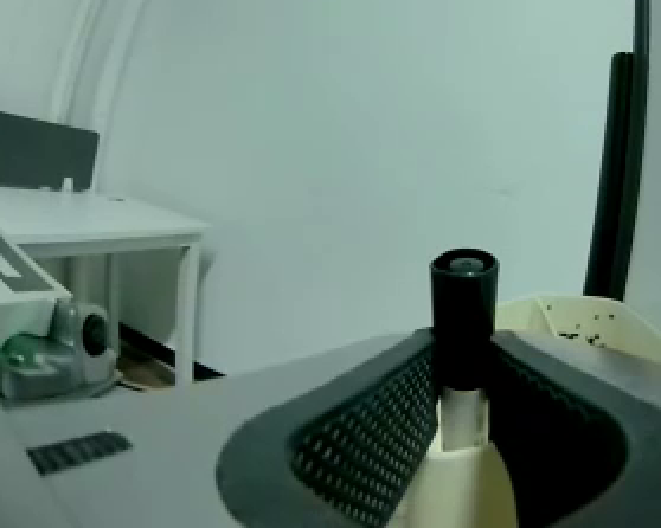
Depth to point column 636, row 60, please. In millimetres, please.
146 mm.
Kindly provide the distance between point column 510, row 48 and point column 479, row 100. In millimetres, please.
247 mm.
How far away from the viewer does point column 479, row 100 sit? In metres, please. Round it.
1.14 m.
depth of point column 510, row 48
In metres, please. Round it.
1.04 m.
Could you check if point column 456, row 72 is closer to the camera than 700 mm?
No.
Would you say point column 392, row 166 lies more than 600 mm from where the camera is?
Yes.
